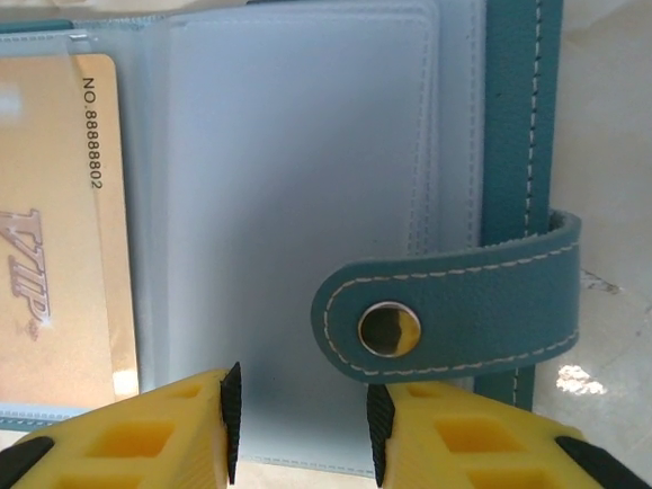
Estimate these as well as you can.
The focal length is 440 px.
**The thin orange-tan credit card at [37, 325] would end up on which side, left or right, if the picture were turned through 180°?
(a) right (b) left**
(a)

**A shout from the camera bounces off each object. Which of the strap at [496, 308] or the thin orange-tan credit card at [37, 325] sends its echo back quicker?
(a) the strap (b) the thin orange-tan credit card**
(a)

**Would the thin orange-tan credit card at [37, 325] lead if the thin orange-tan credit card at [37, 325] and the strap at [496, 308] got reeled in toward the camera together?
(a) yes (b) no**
(b)

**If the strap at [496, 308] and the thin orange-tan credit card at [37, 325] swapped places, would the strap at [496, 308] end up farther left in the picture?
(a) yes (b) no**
(a)

